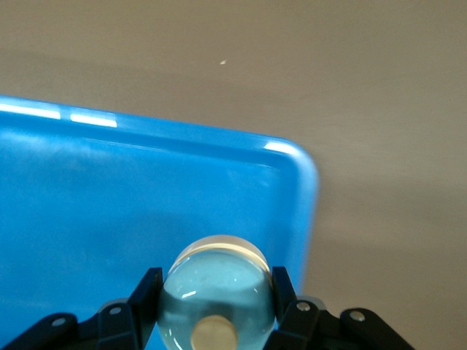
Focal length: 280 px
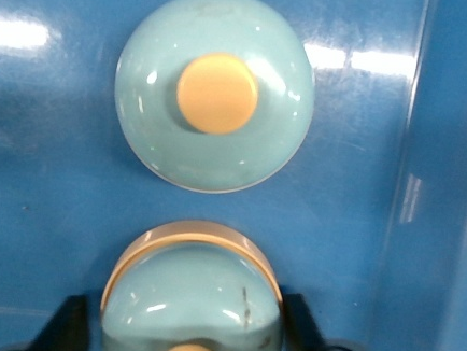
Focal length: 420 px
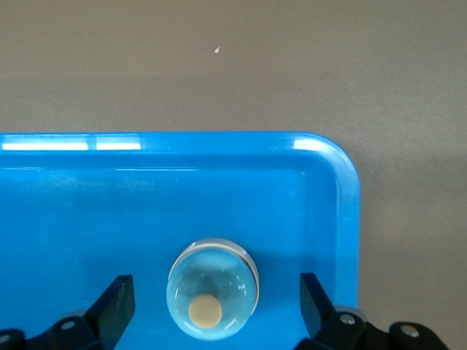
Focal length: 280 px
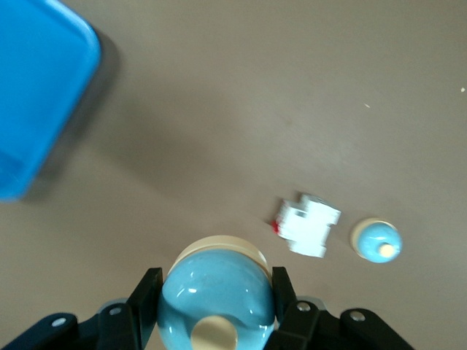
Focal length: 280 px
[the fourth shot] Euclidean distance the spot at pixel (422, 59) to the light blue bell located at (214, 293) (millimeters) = 403
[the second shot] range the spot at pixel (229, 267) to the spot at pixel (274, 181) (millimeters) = 37
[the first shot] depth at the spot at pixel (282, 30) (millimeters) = 251
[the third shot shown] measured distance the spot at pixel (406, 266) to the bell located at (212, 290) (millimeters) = 139
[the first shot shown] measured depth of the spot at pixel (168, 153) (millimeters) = 252
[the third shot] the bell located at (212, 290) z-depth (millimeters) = 168
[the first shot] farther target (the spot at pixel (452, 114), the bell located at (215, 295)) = spot at pixel (452, 114)
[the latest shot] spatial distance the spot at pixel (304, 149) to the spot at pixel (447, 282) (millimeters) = 320
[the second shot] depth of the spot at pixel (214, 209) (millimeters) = 151
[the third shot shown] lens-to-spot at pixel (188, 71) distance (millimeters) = 201
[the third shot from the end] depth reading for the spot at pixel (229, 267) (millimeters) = 129
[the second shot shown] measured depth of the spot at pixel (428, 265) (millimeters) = 140
